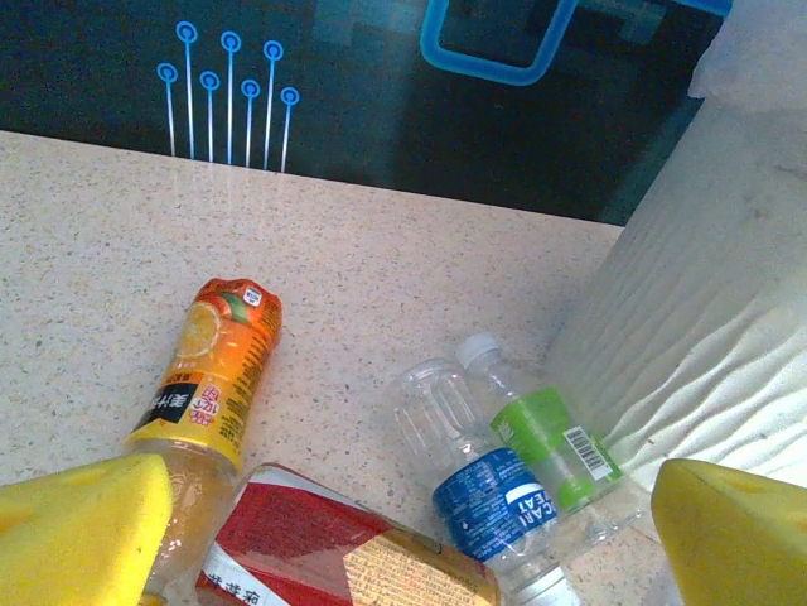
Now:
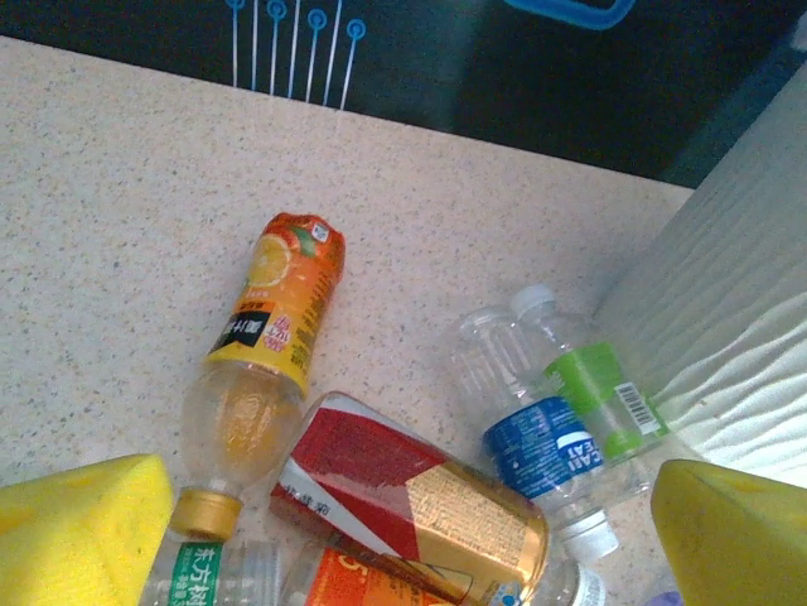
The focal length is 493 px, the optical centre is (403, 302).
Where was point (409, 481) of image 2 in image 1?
[346, 556]
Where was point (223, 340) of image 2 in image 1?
[147, 417]
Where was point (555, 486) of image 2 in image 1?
[507, 545]
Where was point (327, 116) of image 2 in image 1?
[267, 180]
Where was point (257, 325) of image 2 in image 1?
[183, 398]
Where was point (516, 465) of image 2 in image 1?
[465, 525]
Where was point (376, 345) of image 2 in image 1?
[320, 407]
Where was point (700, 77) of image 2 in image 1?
[622, 125]
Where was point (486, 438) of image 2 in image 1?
[435, 499]
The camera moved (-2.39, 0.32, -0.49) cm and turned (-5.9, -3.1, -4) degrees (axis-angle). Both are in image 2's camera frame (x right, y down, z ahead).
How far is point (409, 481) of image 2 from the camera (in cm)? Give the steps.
Match in image 1: (346, 556)
Lens distortion: small
With the camera's turn undone = (346, 556) rotated by (5.9, 3.1, 4) degrees = (360, 490)
Shift in x = 360 - 409 = -49 px
Pixels from centre = 360 - 403 = -43 px
Depth = (focal length × move right - pixels from centre × move ahead) / shift = (493 × (-2.39) - (-43) × (-0.49)) / (-49) = (-1178.27 - 21.07) / (-49) = -1199.34 / (-49) = 24.5 cm
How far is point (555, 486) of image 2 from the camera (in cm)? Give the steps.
Match in image 1: (507, 545)
Lens distortion: small
With the camera's turn undone = (507, 545) rotated by (5.9, 3.1, 4) degrees = (515, 494)
Shift in x = 515 - 555 = -40 px
Pixels from centre = 515 - 403 = 112 px
Depth = (focal length × move right - pixels from centre × move ahead) / shift = (493 × (-2.39) - 112 × (-0.49)) / (-40) = (-1178.27 - (-54.88)) / (-40) = -1123.39 / (-40) = 28.1 cm
